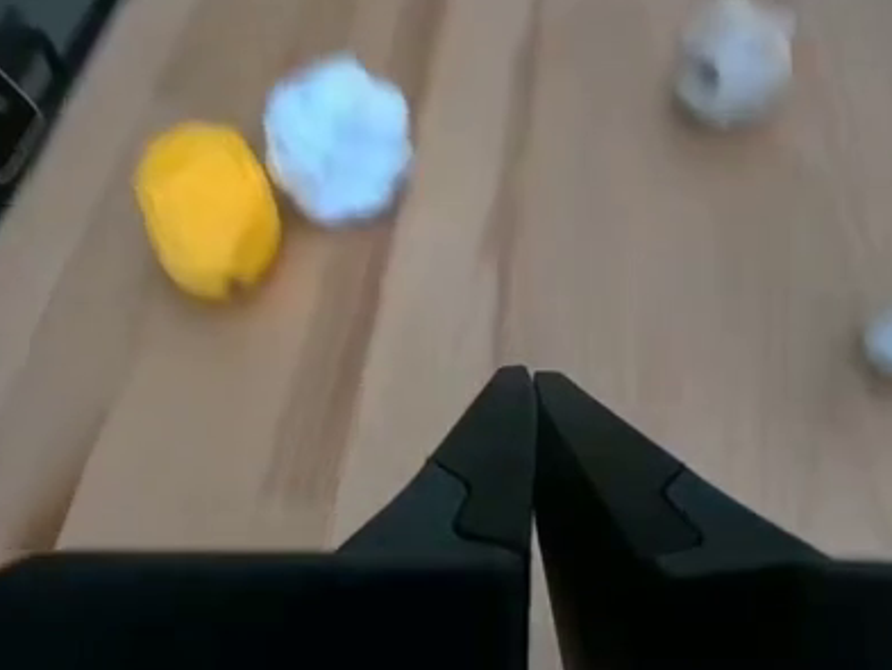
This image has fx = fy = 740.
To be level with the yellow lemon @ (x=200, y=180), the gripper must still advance 156 mm.
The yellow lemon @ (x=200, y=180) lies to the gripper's left.
